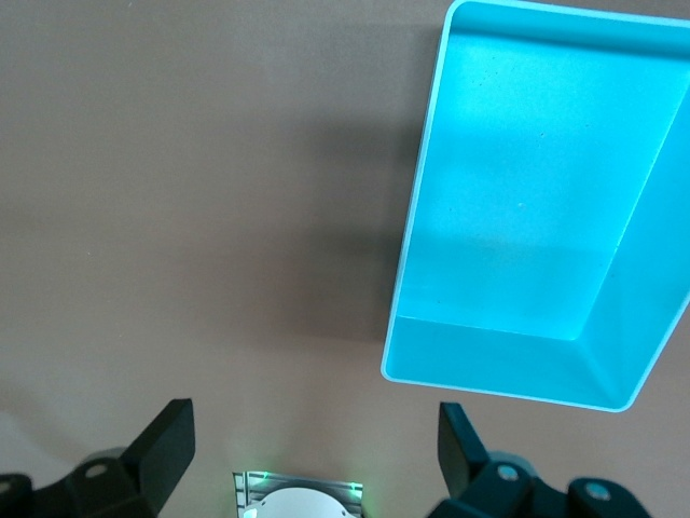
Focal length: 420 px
How far is the point at 441,266 from me, looking through this camera? Measure in m. 0.457 meters
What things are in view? A blue bin, two black gripper fingers, and a white and grey gripper part with small green lights, over a grey-brown surface.
Let me know the depth of the point at 369,50. Measure in m. 0.372 meters
How far off is the box located at 507,356 from whoever took this picture? Measure in m. 0.446 meters
If you measured from the camera, would the point at 323,322 or the point at 657,332 be closer? The point at 657,332
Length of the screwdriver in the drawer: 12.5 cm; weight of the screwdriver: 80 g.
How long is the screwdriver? 12.5 cm.
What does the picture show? An empty blue plastic bin sits on a plain grey-brown surface, with a gripper's black fingers at the bottom edge.
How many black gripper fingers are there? Two.
